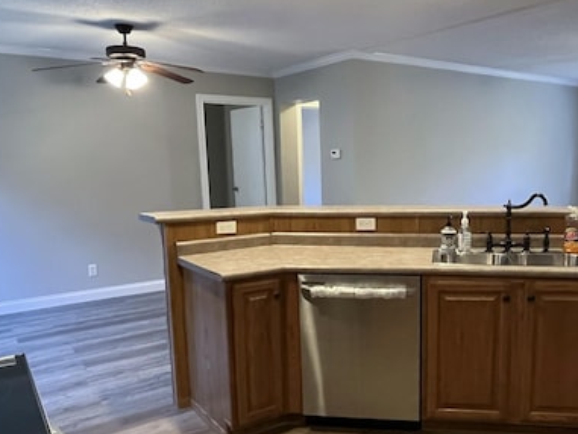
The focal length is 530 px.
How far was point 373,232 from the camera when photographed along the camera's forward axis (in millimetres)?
3243

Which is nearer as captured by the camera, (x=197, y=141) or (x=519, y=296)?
(x=519, y=296)

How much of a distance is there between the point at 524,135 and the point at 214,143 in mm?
4456

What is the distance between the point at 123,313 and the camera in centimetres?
535

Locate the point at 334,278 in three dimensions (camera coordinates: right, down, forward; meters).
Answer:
(0.23, 0.31, 2.65)

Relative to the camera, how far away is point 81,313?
5417 mm

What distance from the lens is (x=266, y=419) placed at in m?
2.79

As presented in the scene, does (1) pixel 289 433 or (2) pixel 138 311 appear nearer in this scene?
(1) pixel 289 433

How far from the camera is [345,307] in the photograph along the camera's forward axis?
265 cm

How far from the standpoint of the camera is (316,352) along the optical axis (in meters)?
2.74

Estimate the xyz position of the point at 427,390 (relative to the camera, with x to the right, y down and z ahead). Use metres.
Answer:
(0.71, 0.89, 2.62)

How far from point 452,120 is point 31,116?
4400 mm

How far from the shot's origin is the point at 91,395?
349cm

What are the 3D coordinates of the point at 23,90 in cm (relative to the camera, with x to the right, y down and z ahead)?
(-244, -116, 549)

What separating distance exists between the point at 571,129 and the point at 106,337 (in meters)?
6.79

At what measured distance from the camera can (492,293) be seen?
2491 millimetres

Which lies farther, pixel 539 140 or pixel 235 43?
pixel 539 140

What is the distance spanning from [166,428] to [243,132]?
188 inches

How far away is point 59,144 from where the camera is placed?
566cm

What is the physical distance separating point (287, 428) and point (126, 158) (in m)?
3.96

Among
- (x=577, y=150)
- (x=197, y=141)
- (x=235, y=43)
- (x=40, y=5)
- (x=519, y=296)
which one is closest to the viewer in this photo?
(x=519, y=296)

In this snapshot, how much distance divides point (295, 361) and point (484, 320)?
3.30 feet

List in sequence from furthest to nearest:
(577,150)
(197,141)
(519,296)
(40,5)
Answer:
(577,150) → (197,141) → (40,5) → (519,296)
